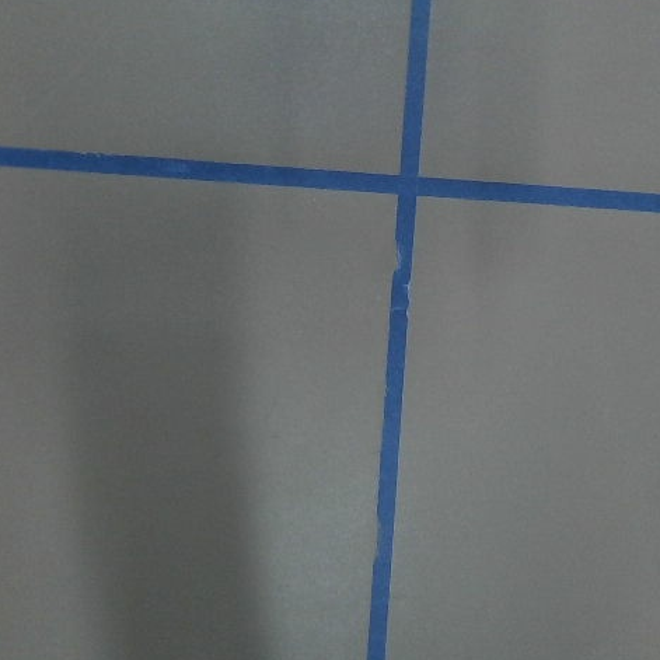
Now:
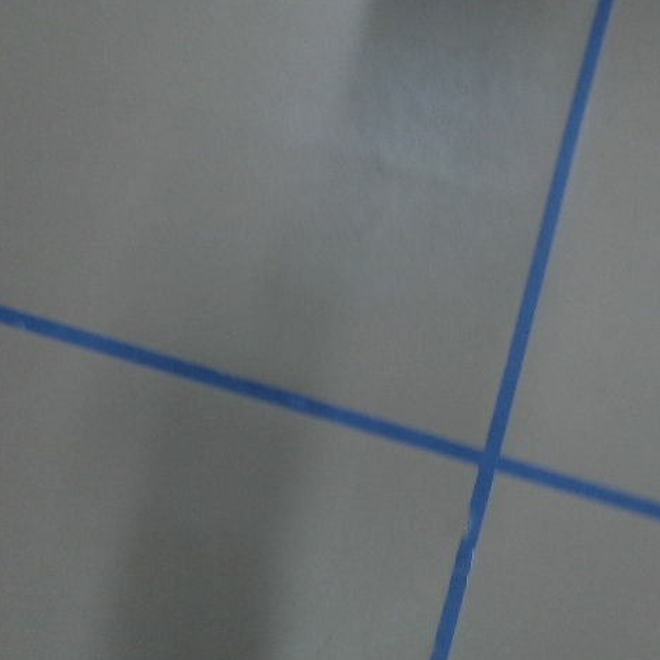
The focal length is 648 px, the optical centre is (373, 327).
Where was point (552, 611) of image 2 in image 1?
[504, 328]
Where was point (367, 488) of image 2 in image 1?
[280, 242]
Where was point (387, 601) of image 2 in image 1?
[328, 354]
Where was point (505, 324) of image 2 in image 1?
[397, 23]
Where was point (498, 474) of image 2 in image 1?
[420, 198]
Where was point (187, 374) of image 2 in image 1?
[47, 159]
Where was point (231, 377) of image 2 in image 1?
[99, 152]
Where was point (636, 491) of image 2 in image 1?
[577, 183]
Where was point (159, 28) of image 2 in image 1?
out of view
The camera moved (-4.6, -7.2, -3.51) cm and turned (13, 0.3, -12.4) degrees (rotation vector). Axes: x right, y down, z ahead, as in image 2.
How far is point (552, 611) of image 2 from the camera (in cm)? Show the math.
Same point in image 1: (504, 328)
Lens distortion: small
With the camera's turn undone = (504, 328) rotated by (-13, -0.3, 12.4) degrees = (485, 505)
Parallax in y = 505 − 611 = -106 px
Pixels from centre = 505 − 327 = 178 px
Depth = (focal length × move down − pixels from centre × move ahead) ÷ parallax = (648 × (-7.2) − 178 × (-3.51)) ÷ (-106) = (-4665.6 − (-624.78)) ÷ (-106) = -4040.82 ÷ (-106) = 38.1 cm
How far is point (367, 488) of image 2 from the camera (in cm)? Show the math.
Same point in image 1: (280, 242)
Lens distortion: small
With the camera's turn undone = (280, 242) rotated by (-13, -0.3, 12.4) degrees = (282, 370)
Parallax in y = 370 − 488 = -118 px
Pixels from centre = 370 − 327 = 43 px
Depth = (focal length × move down − pixels from centre × move ahead) ÷ parallax = (648 × (-7.2) − 43 × (-3.51)) ÷ (-118) = (-4665.6 − (-150.93)) ÷ (-118) = -4514.67 ÷ (-118) = 38.3 cm
